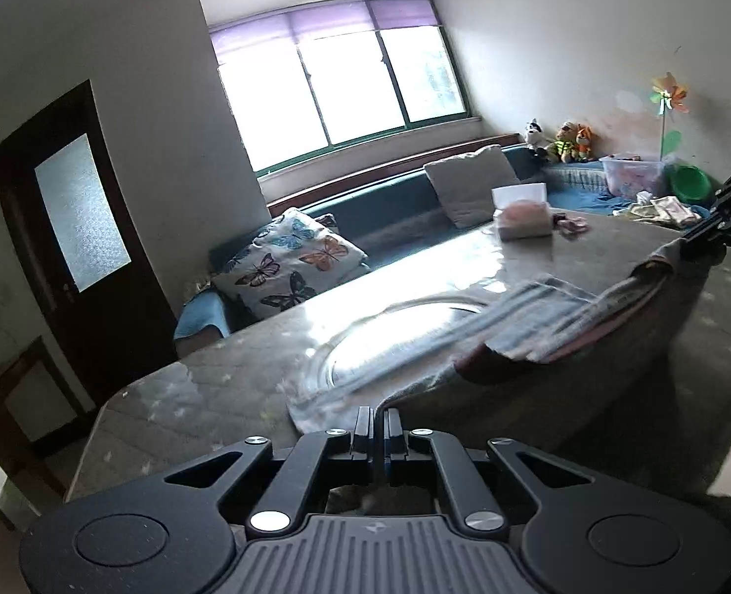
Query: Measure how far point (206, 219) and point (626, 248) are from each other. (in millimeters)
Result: Point (626, 248) lies at a distance from point (206, 219) of about 2049 mm.
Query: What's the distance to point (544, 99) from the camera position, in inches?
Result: Point (544, 99) appears at a camera distance of 87.8 in.
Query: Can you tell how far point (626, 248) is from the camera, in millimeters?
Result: The distance between the lens and point (626, 248) is 552 mm.
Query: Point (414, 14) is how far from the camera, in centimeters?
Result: Measured from the camera, point (414, 14) is 261.6 cm away.
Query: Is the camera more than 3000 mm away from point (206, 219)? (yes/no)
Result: No.
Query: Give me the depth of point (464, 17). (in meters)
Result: Point (464, 17) appears at a camera distance of 2.447 m.
